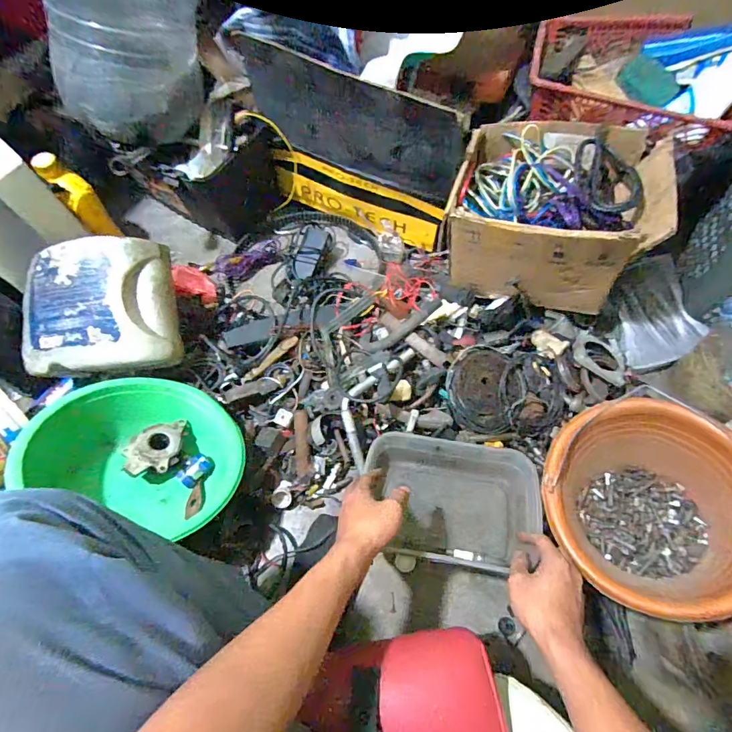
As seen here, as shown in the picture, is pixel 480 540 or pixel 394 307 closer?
pixel 480 540

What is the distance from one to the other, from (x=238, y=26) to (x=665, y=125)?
0.692 meters

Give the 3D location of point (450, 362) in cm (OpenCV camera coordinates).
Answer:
(13.7, -0.5, 69.6)

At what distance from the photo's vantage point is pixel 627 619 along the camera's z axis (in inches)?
24.17

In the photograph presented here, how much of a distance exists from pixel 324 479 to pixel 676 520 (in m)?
0.528

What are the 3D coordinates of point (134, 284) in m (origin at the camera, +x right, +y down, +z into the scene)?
(-0.352, -0.124, 0.653)

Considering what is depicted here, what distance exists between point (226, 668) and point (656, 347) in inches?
33.43

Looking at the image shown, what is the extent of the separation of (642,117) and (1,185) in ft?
3.174

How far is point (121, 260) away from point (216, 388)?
243 millimetres

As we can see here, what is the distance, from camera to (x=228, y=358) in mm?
761

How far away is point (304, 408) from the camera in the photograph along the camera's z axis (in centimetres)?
71.3

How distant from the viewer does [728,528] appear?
0.547 meters

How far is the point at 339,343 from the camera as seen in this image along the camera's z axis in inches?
29.54

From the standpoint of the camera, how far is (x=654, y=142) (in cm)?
67.2

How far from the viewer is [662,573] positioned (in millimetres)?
602

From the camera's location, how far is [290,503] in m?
0.694

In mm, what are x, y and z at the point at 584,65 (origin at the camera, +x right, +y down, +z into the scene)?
(387, -531, 761)

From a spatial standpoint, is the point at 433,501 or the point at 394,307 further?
the point at 394,307

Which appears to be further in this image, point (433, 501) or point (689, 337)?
point (689, 337)

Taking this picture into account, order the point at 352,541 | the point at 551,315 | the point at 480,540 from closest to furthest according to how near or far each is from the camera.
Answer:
the point at 352,541, the point at 480,540, the point at 551,315

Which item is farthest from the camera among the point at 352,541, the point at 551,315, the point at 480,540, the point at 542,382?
the point at 551,315

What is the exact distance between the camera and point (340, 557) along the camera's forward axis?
417mm

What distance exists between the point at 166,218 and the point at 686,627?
1.175m
